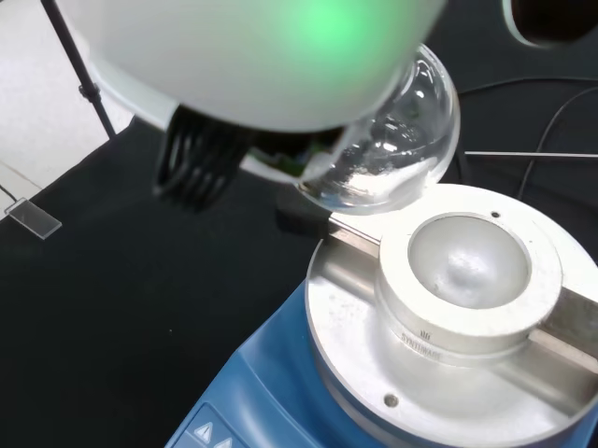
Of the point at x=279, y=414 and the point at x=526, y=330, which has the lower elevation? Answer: The point at x=279, y=414
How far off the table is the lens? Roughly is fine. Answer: ~32 centimetres
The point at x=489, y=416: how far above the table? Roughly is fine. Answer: ~9 centimetres
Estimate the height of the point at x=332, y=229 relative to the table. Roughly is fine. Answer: ~11 centimetres
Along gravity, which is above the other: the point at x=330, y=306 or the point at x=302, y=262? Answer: The point at x=330, y=306
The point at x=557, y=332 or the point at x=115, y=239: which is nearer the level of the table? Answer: The point at x=115, y=239
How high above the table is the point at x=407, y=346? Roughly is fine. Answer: ~9 centimetres
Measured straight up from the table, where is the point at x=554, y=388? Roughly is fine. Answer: ~9 centimetres
